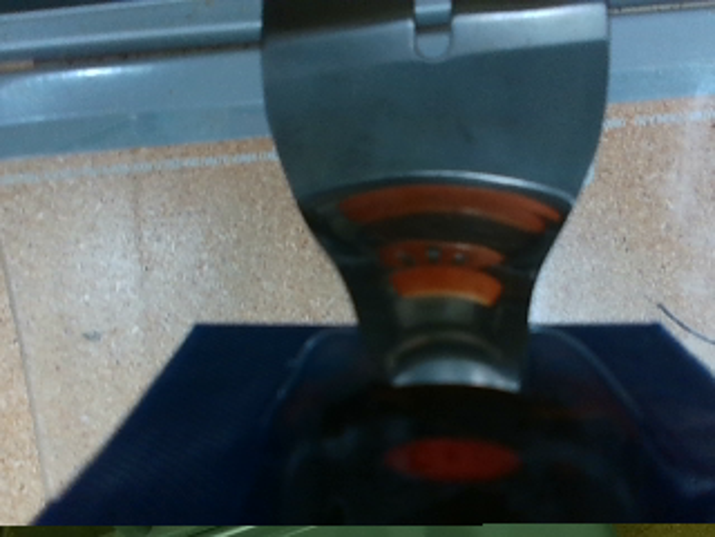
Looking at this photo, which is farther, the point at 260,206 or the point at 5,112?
the point at 260,206

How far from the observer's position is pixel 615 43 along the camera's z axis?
18.3 cm

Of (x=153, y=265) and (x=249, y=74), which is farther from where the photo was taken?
(x=153, y=265)

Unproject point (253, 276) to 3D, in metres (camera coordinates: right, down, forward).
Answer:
(-0.044, 0.003, 0.260)

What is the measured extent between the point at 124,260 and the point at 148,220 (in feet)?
0.059

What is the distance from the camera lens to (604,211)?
0.848 ft

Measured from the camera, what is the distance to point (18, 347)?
0.261 metres

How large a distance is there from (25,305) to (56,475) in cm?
6.7

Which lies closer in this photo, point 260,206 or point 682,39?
point 682,39

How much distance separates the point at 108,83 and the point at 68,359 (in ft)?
0.408

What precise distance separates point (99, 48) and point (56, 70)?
1.5 cm

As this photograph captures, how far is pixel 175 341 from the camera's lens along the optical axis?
10.31 inches

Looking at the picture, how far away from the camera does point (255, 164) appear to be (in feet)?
0.837

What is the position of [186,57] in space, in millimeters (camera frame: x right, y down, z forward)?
(-48, -55, 179)

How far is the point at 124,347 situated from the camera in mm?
261

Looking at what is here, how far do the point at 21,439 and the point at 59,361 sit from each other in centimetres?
3.5

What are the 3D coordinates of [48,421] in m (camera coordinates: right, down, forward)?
(-0.123, 0.059, 0.264)

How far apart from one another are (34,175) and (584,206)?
20.5cm

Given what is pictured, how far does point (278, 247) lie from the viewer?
0.848 ft

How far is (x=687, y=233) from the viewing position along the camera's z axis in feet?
0.852

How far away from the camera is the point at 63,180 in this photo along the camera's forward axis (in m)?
0.255
